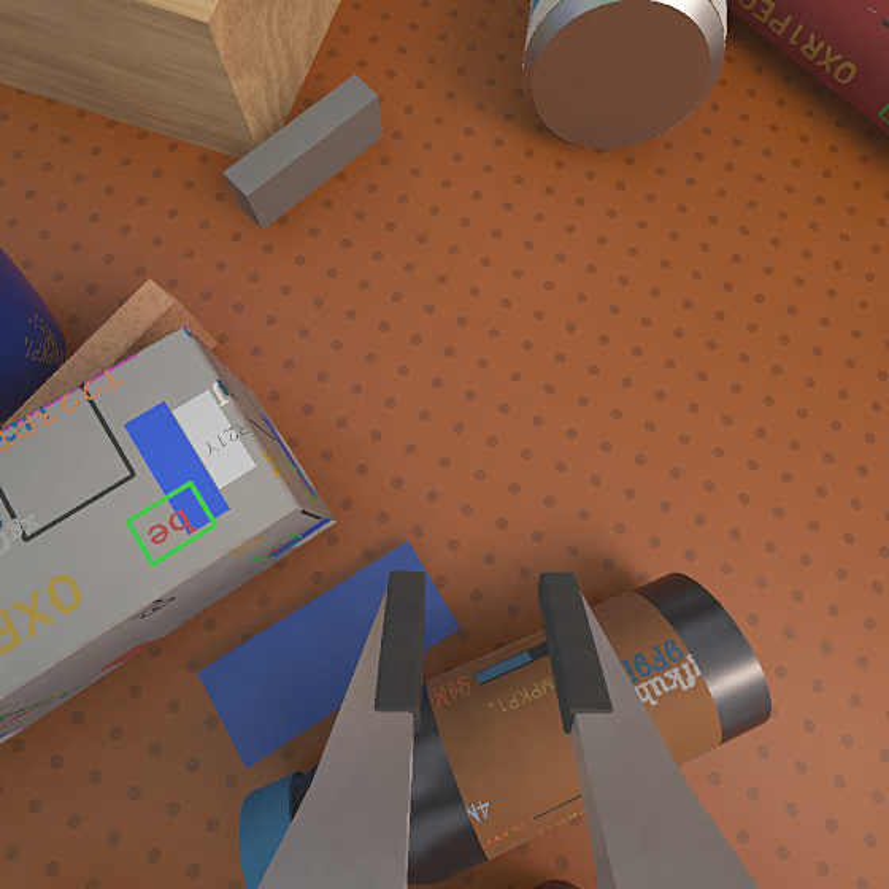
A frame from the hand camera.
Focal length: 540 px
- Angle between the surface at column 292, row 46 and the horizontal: 90°
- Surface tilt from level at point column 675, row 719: 12°
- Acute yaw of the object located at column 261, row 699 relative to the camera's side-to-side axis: 32°
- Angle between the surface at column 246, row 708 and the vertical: 90°
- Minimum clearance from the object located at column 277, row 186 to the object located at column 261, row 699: 12.9 cm
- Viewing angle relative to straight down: 12°
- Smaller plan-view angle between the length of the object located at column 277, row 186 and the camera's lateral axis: 44°
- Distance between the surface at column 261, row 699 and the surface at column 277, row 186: 17.3 cm
